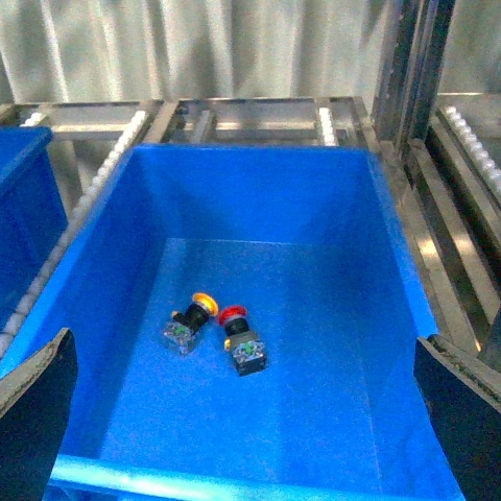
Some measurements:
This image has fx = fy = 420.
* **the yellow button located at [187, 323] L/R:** Left.
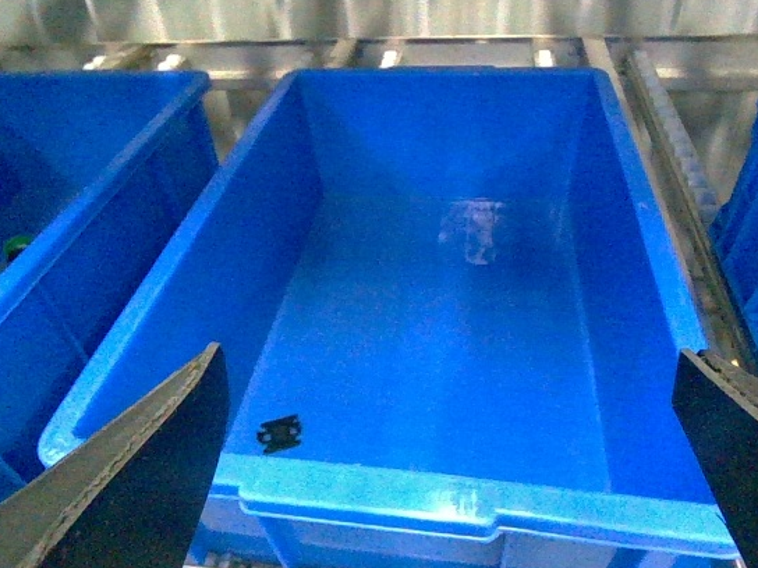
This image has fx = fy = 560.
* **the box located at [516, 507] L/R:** Right.
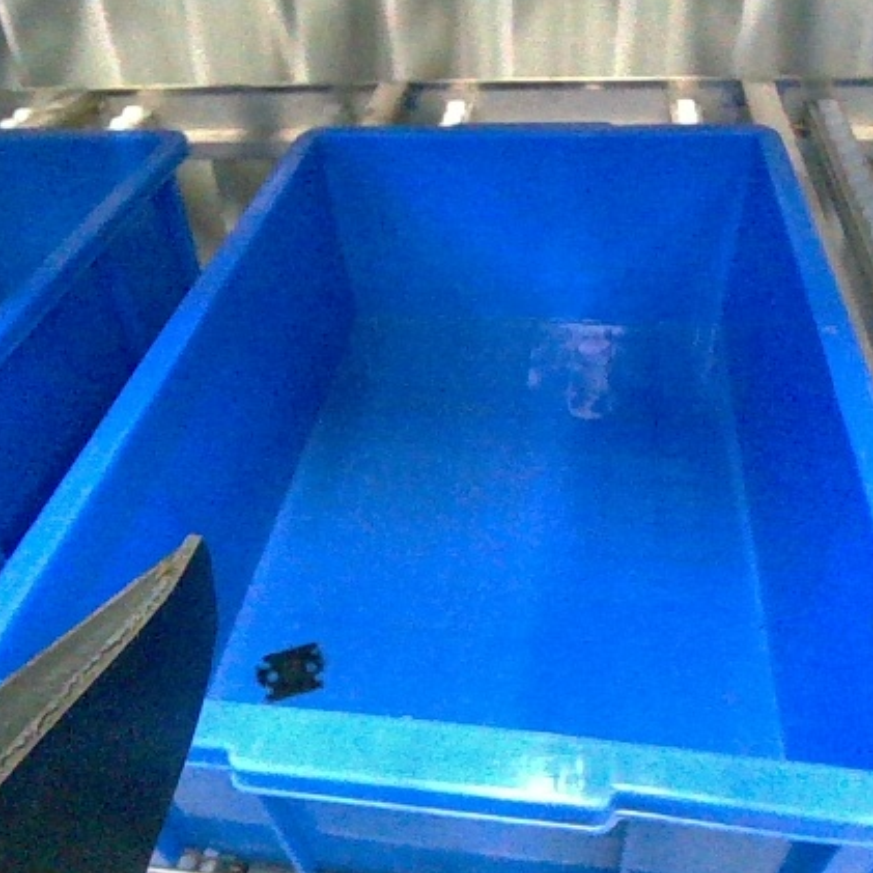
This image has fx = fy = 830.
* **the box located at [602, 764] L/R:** Right.
